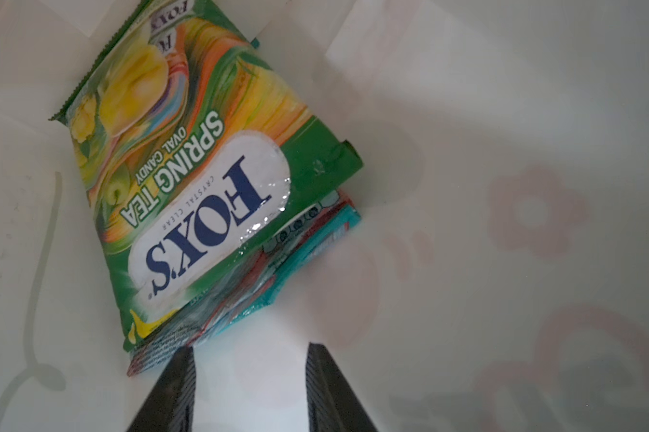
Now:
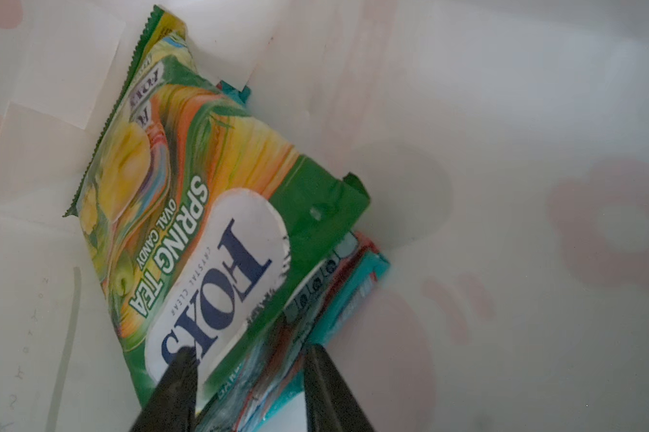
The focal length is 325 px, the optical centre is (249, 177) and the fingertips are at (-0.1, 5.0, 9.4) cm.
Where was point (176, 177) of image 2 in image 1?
[192, 108]
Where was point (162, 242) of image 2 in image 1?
[165, 163]
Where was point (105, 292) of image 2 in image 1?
[91, 199]
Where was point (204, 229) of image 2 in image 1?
[211, 160]
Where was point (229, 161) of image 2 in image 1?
[250, 106]
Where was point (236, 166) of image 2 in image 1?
[255, 111]
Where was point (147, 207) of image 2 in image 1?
[155, 129]
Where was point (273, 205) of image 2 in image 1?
[283, 151]
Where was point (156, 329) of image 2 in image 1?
[144, 239]
